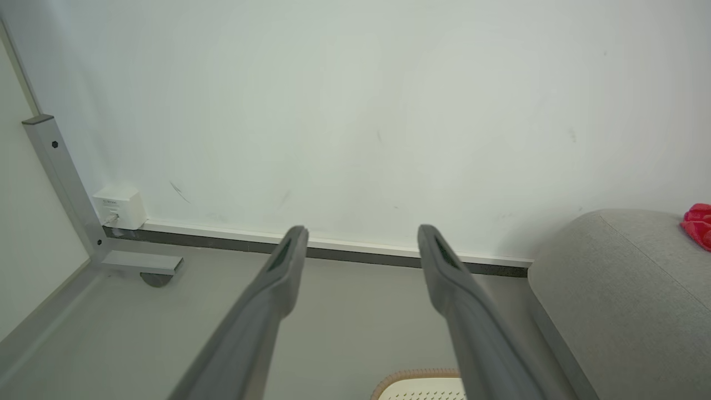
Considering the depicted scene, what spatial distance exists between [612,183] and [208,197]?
3.388 feet

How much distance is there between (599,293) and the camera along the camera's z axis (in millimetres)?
470

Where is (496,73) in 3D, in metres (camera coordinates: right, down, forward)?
(0.283, -0.278, 0.532)

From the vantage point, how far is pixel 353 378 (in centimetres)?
52.8

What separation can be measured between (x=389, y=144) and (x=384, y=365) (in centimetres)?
47.5

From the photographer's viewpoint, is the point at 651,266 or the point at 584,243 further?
the point at 584,243

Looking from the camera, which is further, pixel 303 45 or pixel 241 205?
pixel 241 205

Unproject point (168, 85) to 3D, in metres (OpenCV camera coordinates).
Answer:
(-0.385, -0.260, 0.545)

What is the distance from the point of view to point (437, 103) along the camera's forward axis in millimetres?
564

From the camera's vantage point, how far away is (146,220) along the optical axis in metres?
0.727

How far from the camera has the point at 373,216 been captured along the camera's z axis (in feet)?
2.378

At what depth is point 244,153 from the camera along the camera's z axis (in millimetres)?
628

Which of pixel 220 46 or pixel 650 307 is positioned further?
pixel 220 46

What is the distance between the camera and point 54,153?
0.463 meters

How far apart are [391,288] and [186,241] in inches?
23.07

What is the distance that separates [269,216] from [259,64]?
1.199ft

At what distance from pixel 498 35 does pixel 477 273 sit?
2.035ft

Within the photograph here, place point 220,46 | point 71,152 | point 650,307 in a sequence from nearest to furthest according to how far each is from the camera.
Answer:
point 650,307
point 220,46
point 71,152

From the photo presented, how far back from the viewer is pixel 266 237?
2.484ft

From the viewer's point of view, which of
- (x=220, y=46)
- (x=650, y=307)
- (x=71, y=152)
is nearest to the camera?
(x=650, y=307)

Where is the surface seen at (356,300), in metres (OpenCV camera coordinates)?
(0.005, 0.225, 0.689)

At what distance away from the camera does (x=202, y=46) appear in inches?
19.94

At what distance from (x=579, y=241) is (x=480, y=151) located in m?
0.275
